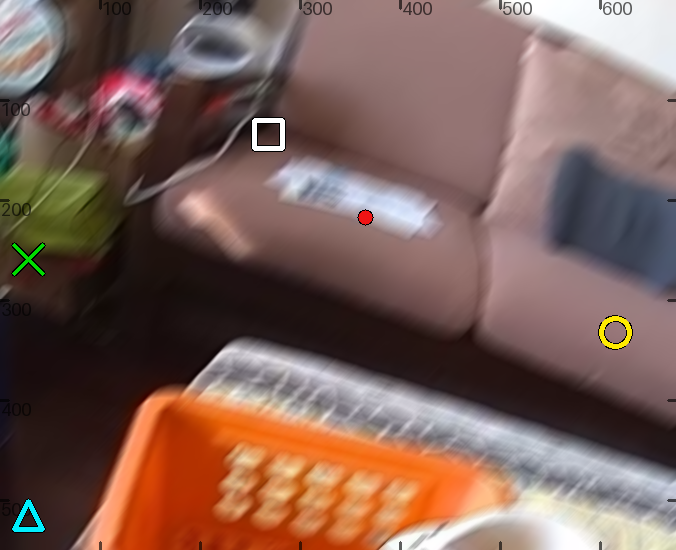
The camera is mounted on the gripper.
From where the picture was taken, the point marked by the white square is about 1.55 m away.
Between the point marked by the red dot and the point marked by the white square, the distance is 0.51 m.
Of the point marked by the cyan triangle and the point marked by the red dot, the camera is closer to the point marked by the cyan triangle.
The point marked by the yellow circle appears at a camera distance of 1.13 m.
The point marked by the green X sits 1.28 m from the camera.
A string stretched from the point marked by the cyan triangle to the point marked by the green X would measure 0.62 m.
